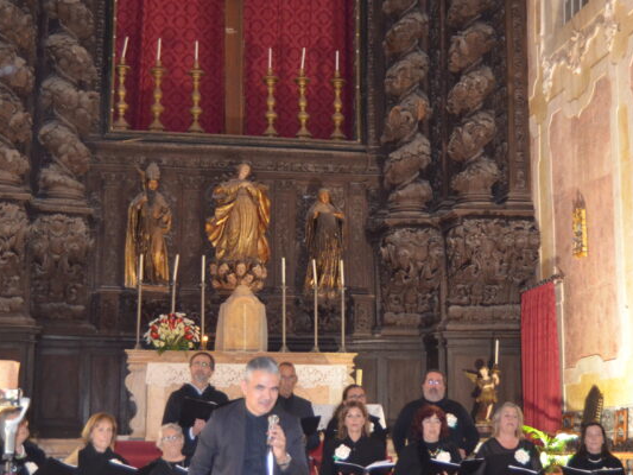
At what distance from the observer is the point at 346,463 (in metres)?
9.32

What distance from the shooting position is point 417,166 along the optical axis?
18232mm

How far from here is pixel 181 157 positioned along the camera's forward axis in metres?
18.3

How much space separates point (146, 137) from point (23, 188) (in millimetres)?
2274

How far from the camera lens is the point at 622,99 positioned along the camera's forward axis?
14.7 m

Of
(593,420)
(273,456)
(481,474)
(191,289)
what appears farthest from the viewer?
(191,289)

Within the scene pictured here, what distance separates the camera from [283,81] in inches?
775

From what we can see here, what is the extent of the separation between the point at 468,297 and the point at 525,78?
126 inches

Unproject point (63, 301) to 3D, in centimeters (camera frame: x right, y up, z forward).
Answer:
(-337, -85, 1720)

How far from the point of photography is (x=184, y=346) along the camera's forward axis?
50.8ft

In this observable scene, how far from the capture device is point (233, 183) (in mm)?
17539

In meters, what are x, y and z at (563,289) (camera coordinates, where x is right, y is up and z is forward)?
(3.16, -0.66, 16.28)

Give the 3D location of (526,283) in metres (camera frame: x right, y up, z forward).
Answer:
(2.85, -0.62, 17.30)

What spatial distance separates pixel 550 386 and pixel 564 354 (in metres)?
0.44

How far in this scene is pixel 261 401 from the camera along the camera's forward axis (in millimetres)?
6084

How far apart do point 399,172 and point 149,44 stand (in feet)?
13.9

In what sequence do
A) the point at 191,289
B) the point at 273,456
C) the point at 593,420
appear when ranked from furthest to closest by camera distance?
the point at 191,289, the point at 593,420, the point at 273,456

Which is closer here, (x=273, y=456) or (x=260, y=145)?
(x=273, y=456)

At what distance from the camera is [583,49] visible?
1602cm

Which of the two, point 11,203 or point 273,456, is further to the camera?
point 11,203

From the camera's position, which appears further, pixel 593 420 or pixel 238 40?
pixel 238 40

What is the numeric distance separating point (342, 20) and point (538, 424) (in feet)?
23.6

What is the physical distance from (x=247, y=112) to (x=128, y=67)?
1.90 m
